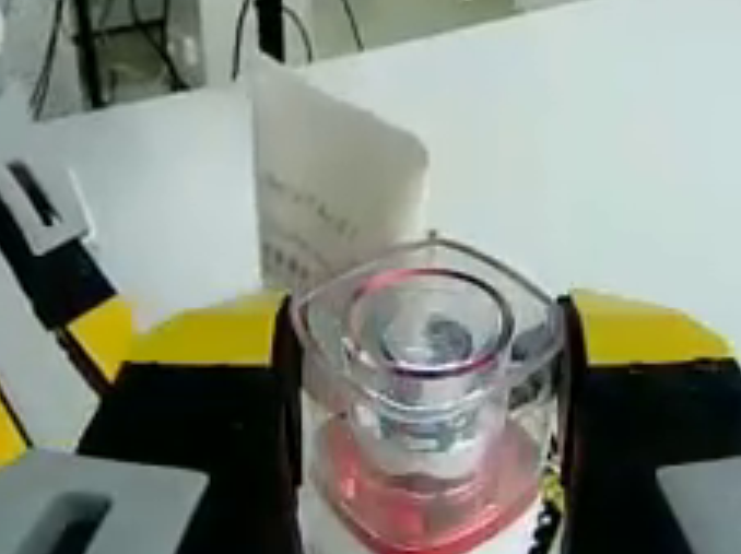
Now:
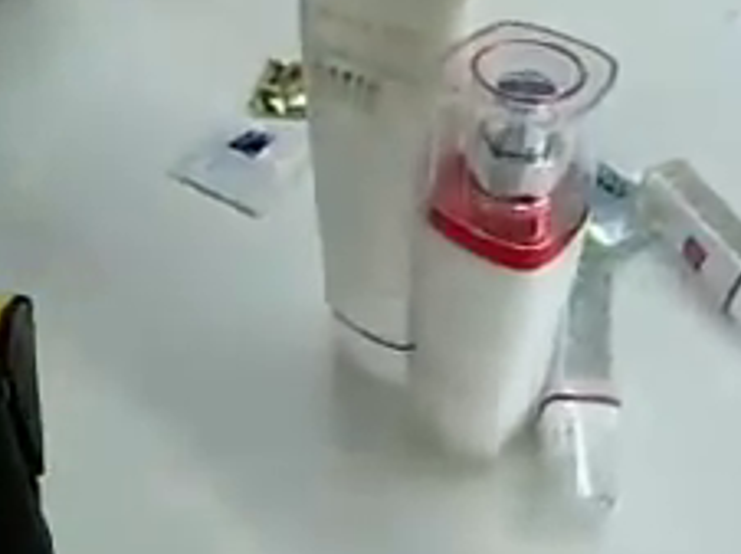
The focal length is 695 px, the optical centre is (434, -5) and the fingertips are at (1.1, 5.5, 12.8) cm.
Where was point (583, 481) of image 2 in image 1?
out of view
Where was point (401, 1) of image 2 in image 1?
[349, 190]
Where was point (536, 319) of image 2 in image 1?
out of view
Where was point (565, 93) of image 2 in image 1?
[483, 348]
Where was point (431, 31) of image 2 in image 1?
[376, 226]
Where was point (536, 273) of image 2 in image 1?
out of view
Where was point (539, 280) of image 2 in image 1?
out of view
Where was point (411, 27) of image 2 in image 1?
[356, 220]
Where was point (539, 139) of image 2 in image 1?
[442, 412]
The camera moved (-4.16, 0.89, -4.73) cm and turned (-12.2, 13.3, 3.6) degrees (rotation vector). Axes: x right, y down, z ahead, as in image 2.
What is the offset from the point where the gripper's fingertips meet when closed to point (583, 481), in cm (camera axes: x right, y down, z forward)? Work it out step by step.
Same point in image 1: out of view, so can't triangulate
Depth by eye ≈ 20.5 cm
Right of the camera ≈ 5.5 cm
Down from the camera ≈ 17.9 cm
Offset = (right, down, depth) - fingertips = (5.5, 17.9, 20.5) - (1.1, 5.5, 12.8) = (4.4, 12.4, 7.7) cm
Would closing now pinch that exact spot? no
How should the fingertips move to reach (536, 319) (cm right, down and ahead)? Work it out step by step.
Same point in image 1: out of view, so can't triangulate
Depth by eye ≈ 17.8 cm
Right of the camera ≈ 2.8 cm
Down from the camera ≈ 9.1 cm
Offset = (right, down, depth) - fingertips = (2.8, 9.1, 17.8) - (1.1, 5.5, 12.8) = (1.7, 3.6, 5.0) cm
Would closing now pinch that exact spot? no
